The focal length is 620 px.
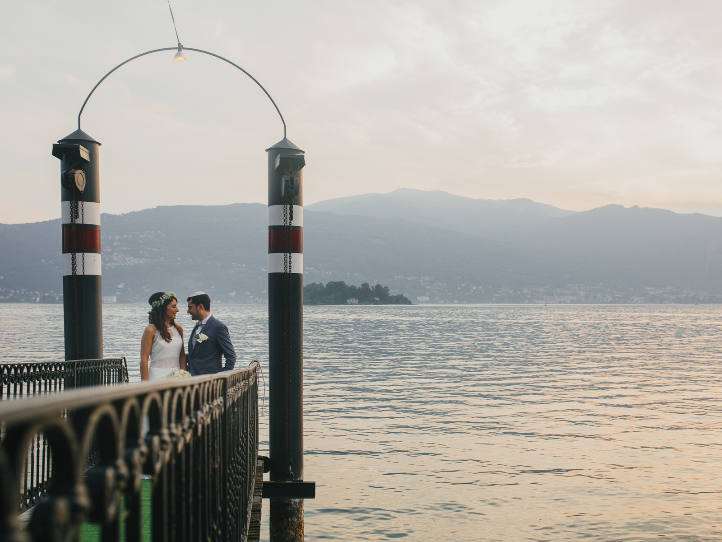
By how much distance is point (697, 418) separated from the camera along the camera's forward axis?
639 inches

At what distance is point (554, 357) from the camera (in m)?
36.4

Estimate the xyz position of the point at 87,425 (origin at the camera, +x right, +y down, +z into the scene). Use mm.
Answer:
(-558, 316, 1269)

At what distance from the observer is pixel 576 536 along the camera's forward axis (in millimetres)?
7720

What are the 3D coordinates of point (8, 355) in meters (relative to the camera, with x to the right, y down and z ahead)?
(-20.57, 4.94, 36.30)

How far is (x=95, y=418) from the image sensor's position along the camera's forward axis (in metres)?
1.31

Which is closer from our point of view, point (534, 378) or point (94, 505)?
point (94, 505)

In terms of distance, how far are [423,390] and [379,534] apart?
13416 millimetres

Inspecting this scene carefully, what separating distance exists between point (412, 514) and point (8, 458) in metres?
8.20

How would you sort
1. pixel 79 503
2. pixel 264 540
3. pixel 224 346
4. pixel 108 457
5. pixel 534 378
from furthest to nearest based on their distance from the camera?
pixel 534 378 > pixel 264 540 > pixel 224 346 > pixel 108 457 > pixel 79 503

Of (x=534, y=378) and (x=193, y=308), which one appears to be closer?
(x=193, y=308)

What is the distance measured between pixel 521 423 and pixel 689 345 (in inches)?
1594

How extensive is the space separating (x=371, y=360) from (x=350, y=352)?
6.16 m

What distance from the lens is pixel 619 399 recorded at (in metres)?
19.5

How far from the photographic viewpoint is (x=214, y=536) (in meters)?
3.17

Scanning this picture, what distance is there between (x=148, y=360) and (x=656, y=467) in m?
8.81

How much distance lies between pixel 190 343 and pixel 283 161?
2.28 meters

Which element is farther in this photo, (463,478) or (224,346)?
(463,478)

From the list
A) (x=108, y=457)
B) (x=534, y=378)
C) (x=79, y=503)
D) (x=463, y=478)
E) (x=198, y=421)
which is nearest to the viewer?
(x=79, y=503)

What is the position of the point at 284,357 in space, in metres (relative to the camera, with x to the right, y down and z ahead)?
(-0.77, 0.88, 6.34)

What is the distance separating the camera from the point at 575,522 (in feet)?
26.9

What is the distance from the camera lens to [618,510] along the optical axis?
28.3ft

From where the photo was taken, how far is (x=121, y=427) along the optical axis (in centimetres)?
146
